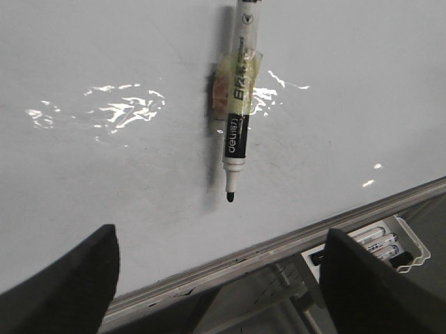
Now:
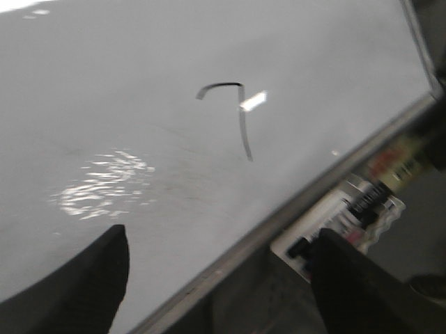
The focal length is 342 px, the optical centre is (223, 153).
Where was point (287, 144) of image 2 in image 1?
[382, 165]
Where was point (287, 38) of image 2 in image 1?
[429, 58]
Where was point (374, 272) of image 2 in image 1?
on the gripper
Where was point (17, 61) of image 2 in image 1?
out of view
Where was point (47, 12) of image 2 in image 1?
out of view
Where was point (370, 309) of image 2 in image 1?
on the gripper
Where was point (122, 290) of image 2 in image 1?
on the gripper
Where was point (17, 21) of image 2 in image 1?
out of view
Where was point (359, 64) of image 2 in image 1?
out of view
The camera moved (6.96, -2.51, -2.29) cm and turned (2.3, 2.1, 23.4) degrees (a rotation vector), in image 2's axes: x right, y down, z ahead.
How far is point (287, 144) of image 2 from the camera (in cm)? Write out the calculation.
Match in image 1: (382, 165)
Lens distortion: small
Corrected for the turn = (382, 165) rotated by (-2.3, -2.1, -23.4) degrees = (362, 118)
Parallax in x = 362 - 287 = 75 px
Pixels from centre = 362 - 223 = 139 px
Depth = (focal length × move right - pixels from centre × move ahead) / parallax = (342 × 6.96 - 139 × (-2.29)) / 75 = (2380.32 - (-318.31)) / 75 = 2698.63 / 75 = 36.0 cm
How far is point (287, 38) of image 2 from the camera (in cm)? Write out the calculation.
Match in image 1: (429, 58)
Lens distortion: small
Corrected for the turn = (429, 58) rotated by (-2.3, -2.1, -23.4) degrees = (360, 5)
Parallax in x = 360 - 287 = 73 px
Pixels from centre = 360 - 223 = 137 px
Depth = (focal length × move right - pixels from centre × move ahead) / parallax = (342 × 6.96 - 137 × (-2.29)) / 73 = (2380.32 - (-313.73)) / 73 = 2694.05 / 73 = 36.9 cm
